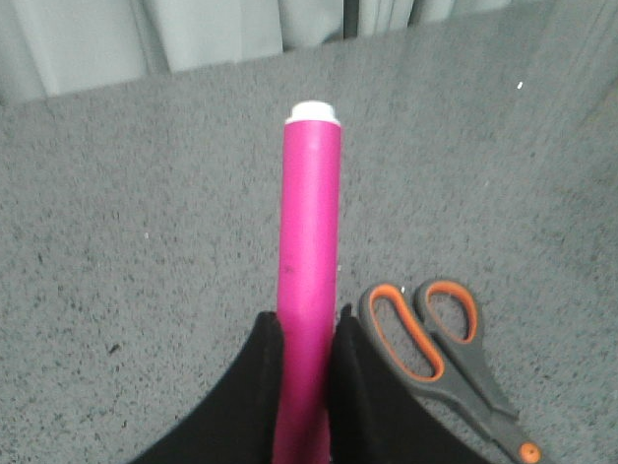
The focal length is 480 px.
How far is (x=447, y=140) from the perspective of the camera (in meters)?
0.45

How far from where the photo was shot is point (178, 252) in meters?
0.33

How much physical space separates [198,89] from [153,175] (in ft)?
0.42

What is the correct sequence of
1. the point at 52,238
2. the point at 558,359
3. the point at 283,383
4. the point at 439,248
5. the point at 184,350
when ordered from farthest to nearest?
the point at 439,248, the point at 52,238, the point at 558,359, the point at 184,350, the point at 283,383

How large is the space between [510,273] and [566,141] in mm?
195

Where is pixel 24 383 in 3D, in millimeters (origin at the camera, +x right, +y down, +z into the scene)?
(-150, 80, 261)

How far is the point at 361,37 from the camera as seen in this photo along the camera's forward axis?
572mm

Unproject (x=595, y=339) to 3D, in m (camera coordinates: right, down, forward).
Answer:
(0.183, 0.068, 0.316)

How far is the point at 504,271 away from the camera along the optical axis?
0.35m

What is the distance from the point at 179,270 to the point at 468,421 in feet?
0.64

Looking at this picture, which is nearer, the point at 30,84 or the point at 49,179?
the point at 49,179

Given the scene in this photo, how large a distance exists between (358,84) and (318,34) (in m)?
0.12

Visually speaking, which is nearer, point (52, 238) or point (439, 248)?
point (52, 238)

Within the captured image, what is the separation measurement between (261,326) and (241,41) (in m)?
0.45

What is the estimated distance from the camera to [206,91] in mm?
461

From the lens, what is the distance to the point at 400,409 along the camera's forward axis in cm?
7.7

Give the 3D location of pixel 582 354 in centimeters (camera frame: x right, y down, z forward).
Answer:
(17.0, 7.6, 30.8)

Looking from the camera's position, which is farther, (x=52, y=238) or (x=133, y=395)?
(x=52, y=238)

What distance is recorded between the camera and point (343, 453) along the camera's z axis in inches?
3.63

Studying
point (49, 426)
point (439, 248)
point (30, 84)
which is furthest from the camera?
point (30, 84)

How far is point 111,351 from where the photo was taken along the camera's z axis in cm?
27.8

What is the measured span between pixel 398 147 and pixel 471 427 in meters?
0.24

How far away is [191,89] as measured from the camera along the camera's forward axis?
1.507 feet
